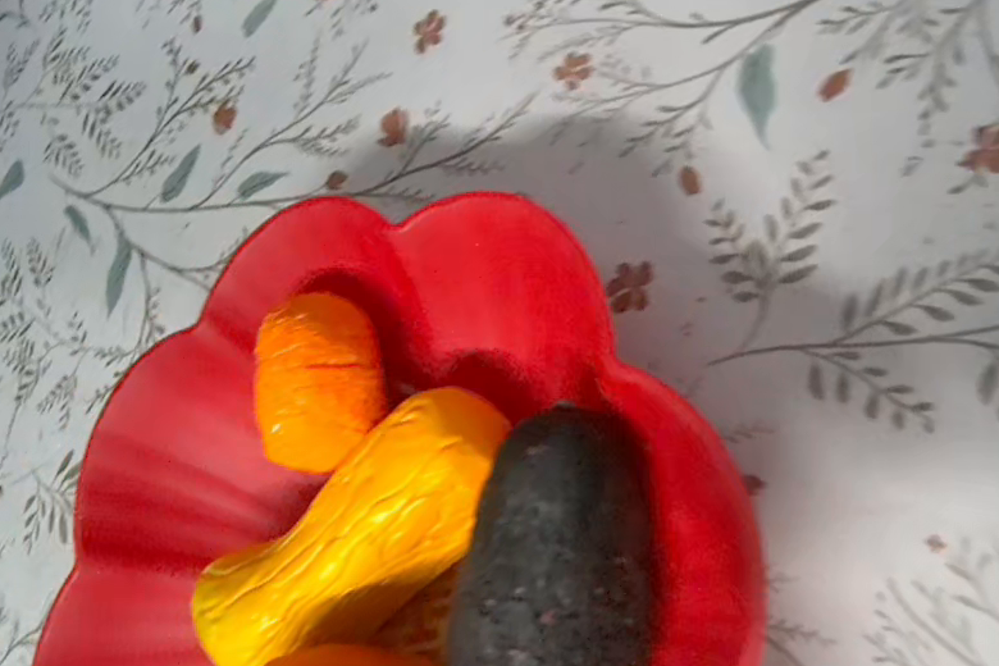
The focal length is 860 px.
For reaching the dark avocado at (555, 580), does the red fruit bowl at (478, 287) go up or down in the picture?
Down
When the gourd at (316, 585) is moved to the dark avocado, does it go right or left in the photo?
Right
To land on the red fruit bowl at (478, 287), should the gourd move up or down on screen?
Up
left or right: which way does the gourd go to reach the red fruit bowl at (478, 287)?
Right
